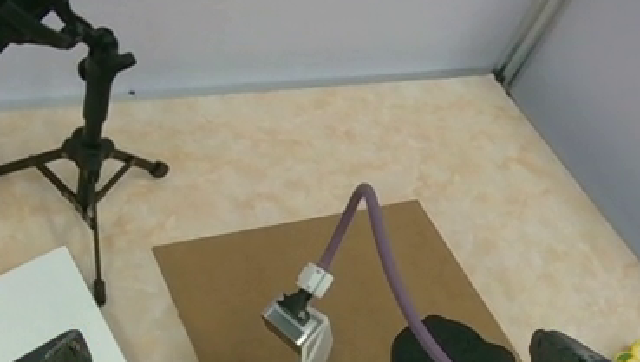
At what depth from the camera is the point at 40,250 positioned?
2.089ft

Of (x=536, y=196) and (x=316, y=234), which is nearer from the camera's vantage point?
(x=316, y=234)

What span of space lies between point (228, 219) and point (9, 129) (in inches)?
8.88

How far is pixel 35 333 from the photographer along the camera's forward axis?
1.908ft

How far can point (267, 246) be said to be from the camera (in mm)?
718

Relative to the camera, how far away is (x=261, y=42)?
0.856 meters

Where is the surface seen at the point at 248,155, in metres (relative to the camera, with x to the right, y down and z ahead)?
(-0.076, -0.026, 0.799)

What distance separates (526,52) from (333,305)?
55.0 cm

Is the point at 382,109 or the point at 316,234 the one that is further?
the point at 382,109

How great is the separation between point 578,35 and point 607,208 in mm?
230

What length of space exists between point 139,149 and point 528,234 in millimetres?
437

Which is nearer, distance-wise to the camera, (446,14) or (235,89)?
(235,89)

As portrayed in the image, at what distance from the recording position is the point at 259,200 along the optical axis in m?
0.758

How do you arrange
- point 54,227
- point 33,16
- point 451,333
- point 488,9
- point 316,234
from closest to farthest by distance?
point 451,333 → point 33,16 → point 54,227 → point 316,234 → point 488,9

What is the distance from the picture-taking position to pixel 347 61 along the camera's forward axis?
0.944m

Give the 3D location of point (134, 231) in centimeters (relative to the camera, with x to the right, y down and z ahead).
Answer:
(-17.0, 4.7, 68.3)

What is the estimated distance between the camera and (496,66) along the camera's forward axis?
1.097 meters

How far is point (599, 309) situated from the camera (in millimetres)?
805

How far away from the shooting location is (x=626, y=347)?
775 mm

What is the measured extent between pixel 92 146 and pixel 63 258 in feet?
0.340

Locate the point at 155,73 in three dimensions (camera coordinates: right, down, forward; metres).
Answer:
(-0.178, -0.114, 0.820)

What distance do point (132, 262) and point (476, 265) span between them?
0.357 meters

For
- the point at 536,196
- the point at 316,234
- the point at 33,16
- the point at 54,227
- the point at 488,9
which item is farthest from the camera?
the point at 488,9
